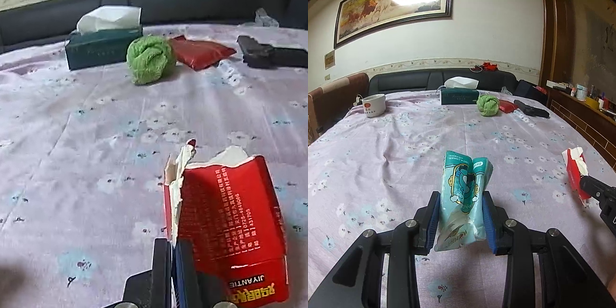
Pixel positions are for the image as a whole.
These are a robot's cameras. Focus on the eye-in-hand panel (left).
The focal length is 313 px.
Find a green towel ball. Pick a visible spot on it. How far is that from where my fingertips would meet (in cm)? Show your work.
Where the fingertips would meet: at (168, 252), depth ≈ 12.9 cm
Green towel ball: at (150, 59), depth ≈ 41.8 cm
Forward = object depth - fingertip depth = 41.8 - 12.9 = 28.9 cm
Right of the fingertips ≈ -2.3 cm
Down from the fingertips ≈ -18.7 cm
Total distance = √(forward² + right² + down²) = √(28.9² + (-2.3)² + (-18.7)²) = 34.5 cm
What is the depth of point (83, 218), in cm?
22.3
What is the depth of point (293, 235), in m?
0.190
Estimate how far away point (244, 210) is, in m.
0.155
